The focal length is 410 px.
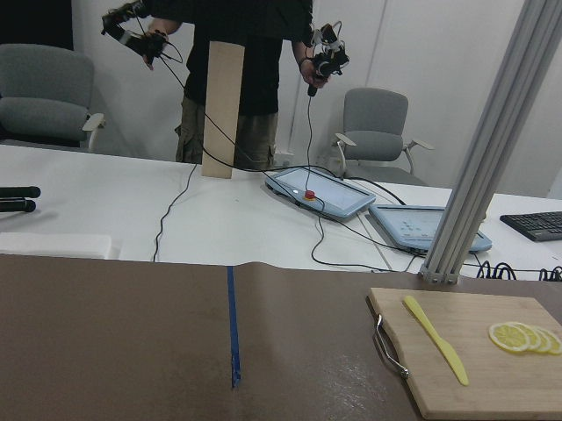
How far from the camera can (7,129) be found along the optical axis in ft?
6.46

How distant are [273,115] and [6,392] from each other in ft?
4.45

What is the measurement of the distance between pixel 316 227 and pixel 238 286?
1.551 ft

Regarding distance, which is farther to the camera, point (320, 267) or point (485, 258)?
point (485, 258)

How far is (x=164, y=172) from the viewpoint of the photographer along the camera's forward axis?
1252mm

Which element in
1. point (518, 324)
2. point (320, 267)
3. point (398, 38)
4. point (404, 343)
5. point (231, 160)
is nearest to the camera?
point (404, 343)

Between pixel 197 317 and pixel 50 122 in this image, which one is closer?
pixel 197 317

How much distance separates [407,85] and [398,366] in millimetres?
2368

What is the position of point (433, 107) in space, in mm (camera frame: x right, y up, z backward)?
(1007, 700, -2707)

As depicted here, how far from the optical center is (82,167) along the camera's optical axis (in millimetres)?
1182

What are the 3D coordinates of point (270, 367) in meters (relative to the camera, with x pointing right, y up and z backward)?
(-0.014, -0.205, -0.538)

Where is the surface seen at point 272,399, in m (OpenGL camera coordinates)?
(-0.011, -0.228, -0.497)

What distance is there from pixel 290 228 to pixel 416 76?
6.375ft

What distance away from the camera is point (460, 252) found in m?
0.74

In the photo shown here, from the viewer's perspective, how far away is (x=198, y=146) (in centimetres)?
158.1

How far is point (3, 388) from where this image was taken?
0.45 meters

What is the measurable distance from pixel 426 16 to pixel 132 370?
2569mm

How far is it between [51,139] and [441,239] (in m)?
1.99

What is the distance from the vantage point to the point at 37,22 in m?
1.99

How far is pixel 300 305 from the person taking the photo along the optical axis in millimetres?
657

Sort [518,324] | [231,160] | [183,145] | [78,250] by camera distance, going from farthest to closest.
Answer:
[183,145]
[231,160]
[78,250]
[518,324]

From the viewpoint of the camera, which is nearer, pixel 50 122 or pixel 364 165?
pixel 50 122

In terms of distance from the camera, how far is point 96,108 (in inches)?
91.74
